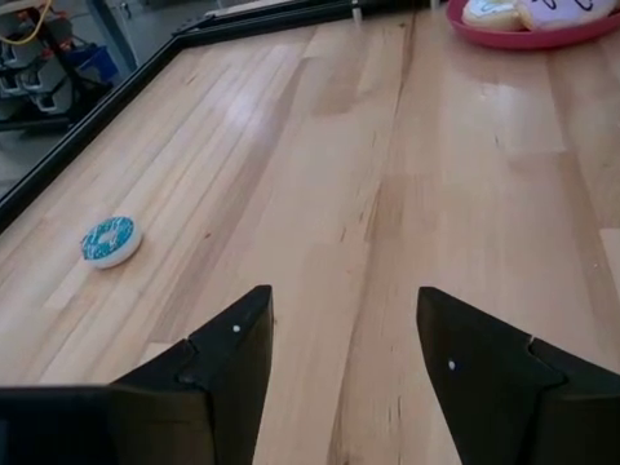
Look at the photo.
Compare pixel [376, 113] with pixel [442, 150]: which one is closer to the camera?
Pixel [442, 150]
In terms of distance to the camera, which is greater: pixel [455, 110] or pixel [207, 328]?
Pixel [455, 110]
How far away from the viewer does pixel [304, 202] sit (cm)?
33.4 cm
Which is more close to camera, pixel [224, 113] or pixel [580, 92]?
Pixel [580, 92]
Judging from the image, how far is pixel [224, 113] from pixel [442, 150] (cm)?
26.6 cm
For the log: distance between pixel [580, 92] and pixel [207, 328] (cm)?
38.6 cm
